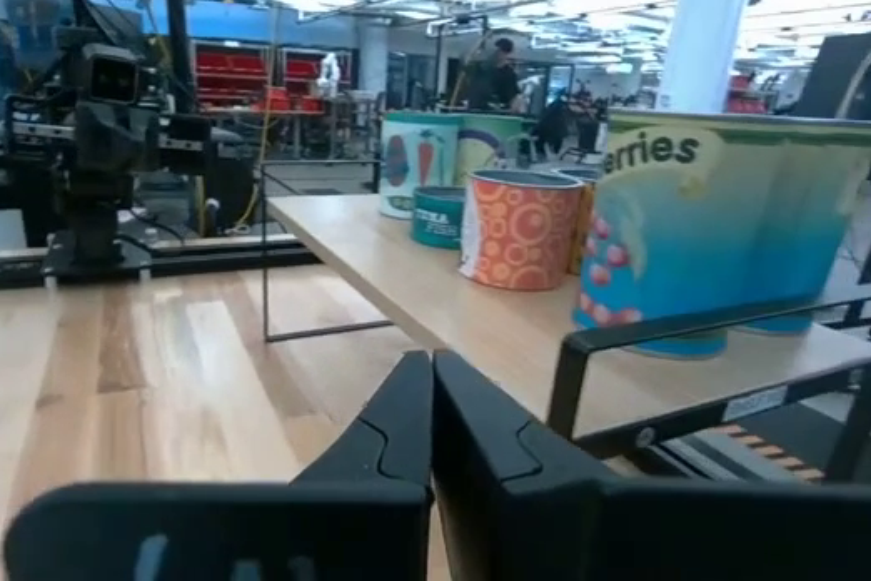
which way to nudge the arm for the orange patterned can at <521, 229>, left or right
Should be right.
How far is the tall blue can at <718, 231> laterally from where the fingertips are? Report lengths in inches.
Should be 5.0 inches right.
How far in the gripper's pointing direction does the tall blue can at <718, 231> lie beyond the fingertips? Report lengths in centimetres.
Estimated 11.7 centimetres.
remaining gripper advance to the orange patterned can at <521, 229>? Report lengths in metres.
About 0.190 metres along the axis.
